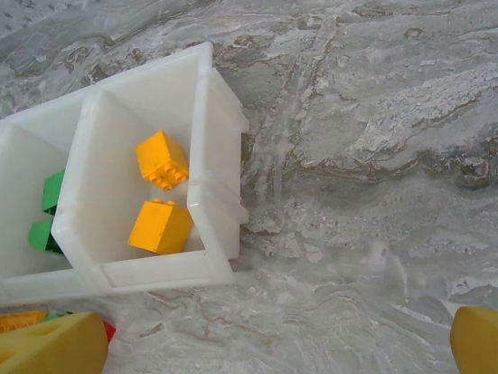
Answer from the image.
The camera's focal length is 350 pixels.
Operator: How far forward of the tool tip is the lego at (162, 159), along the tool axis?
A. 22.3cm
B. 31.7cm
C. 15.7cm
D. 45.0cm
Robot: A
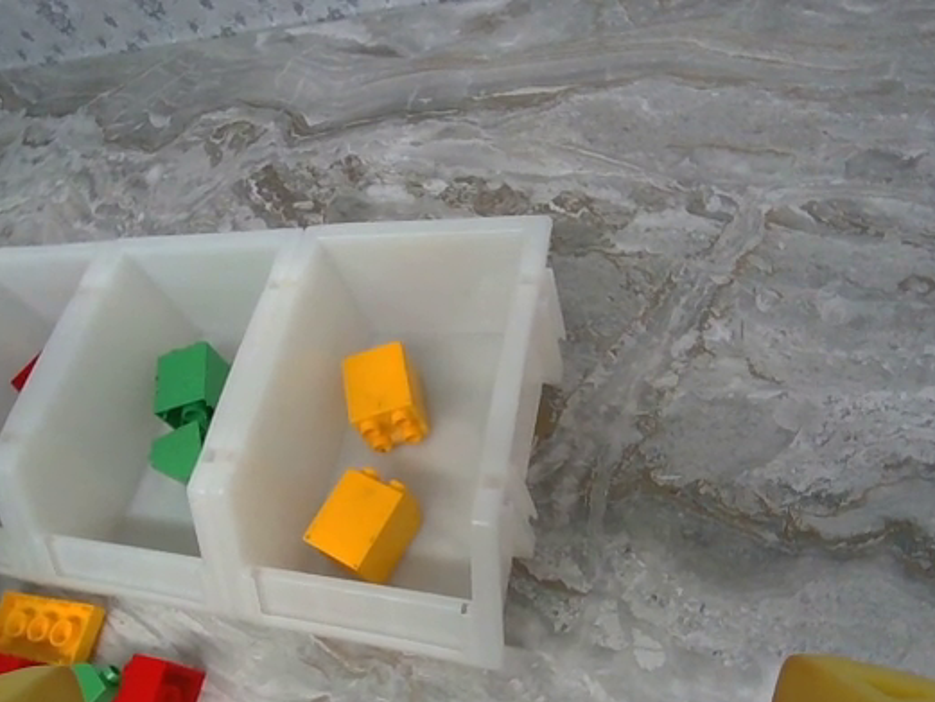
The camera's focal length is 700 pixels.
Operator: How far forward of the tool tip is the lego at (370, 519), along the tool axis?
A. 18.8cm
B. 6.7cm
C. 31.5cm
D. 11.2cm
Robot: A
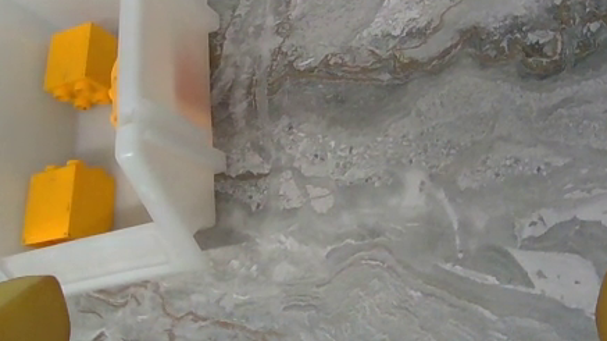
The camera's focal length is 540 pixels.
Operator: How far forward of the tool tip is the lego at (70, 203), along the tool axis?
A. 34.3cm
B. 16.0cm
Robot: B
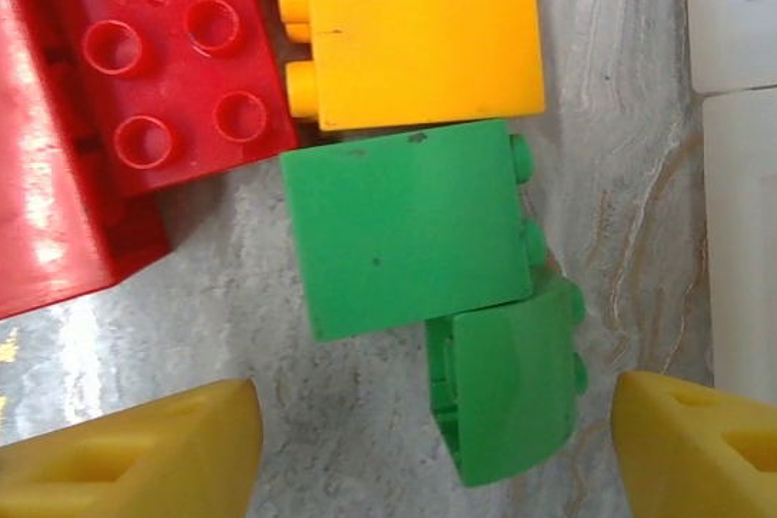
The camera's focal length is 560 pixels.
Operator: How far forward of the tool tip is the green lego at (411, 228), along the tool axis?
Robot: 1.2cm
